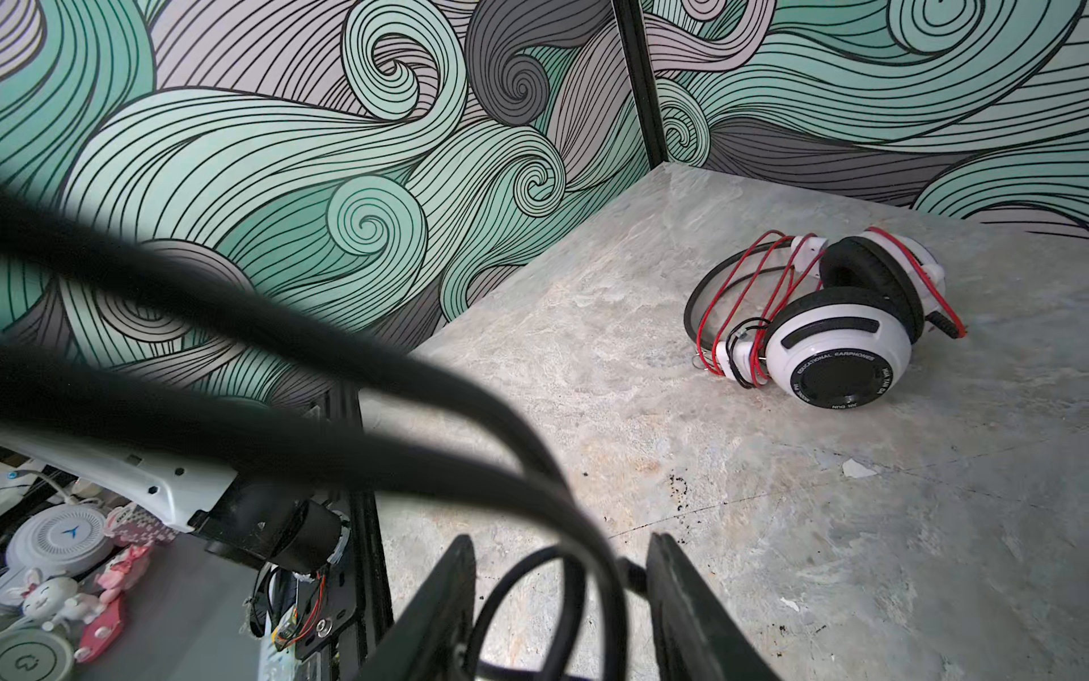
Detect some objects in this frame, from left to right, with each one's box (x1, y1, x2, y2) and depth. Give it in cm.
- pink plush toy: [95, 545, 152, 604], 52.6 cm
- white and black headphones: [684, 227, 966, 409], 29.0 cm

